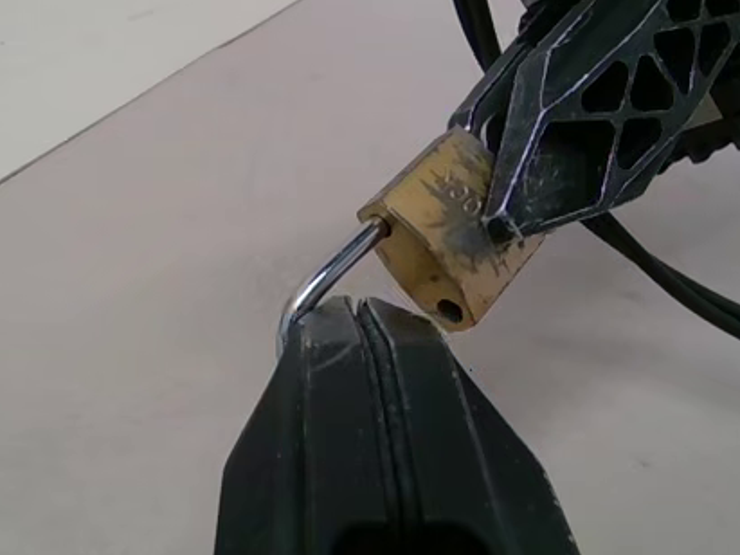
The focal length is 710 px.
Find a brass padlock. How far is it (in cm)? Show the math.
Position in the image: (438, 253)
Endpoints: (402, 171), (506, 286)
Size in pixels = sqrt((506 - 402)^2 + (286 - 171)^2) = 155 px
True size: about 2.3 cm
Depth = focal length * true size / size in pixels = 710 * 2.3 / 155 = 10.5 cm
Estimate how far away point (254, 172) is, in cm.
34.2
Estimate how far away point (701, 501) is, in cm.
20.0
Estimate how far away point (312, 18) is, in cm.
50.3
